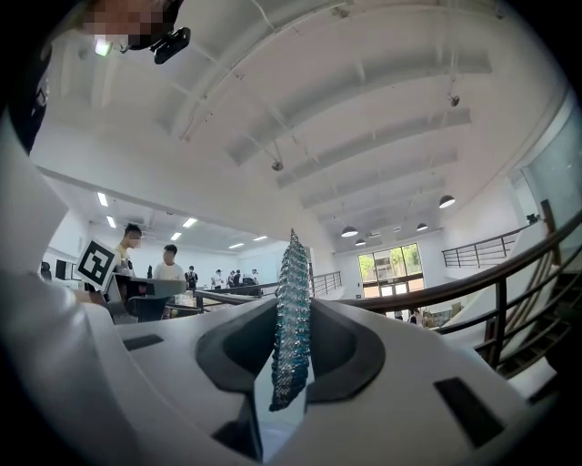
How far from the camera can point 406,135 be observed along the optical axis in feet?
7.34

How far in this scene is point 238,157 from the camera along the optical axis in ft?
9.17

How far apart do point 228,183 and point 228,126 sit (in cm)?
111.3

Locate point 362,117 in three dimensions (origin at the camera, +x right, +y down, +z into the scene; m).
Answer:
(1.407, -2.302, 2.126)

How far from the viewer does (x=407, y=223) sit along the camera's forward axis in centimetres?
525.6

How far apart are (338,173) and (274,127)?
2.28 metres

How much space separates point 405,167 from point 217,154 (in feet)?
16.90

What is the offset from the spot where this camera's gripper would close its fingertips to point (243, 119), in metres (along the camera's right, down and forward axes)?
(-0.883, -2.052, 1.864)

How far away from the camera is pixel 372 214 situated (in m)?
5.43

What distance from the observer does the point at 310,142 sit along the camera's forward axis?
2.77 metres

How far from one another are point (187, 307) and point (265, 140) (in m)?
2.98

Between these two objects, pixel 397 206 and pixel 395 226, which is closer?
pixel 397 206

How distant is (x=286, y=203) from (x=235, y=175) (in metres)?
1.97

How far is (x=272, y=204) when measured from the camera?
376.3 centimetres

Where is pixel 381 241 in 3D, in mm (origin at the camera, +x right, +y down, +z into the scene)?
(4219, 495, 5859)

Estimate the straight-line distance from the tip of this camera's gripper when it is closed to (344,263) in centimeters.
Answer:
748.6

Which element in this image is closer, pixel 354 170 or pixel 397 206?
pixel 354 170

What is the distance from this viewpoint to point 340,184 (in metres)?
4.23

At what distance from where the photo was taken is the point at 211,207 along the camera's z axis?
223.6cm

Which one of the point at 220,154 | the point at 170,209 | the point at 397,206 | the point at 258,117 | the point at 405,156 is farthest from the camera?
the point at 397,206

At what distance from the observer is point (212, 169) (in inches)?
91.90

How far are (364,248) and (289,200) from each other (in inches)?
174.15

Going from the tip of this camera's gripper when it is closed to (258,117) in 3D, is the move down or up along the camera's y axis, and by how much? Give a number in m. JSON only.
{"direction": "up", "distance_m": 2.087}

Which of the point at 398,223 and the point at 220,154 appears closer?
the point at 220,154

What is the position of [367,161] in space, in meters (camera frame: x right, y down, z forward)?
(2.065, -1.926, 3.266)

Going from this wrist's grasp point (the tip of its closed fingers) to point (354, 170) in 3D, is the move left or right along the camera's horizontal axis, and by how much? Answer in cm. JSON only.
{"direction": "right", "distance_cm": 179.9}

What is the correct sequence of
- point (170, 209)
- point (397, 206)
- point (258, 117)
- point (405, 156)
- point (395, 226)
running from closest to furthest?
point (170, 209)
point (258, 117)
point (405, 156)
point (397, 206)
point (395, 226)
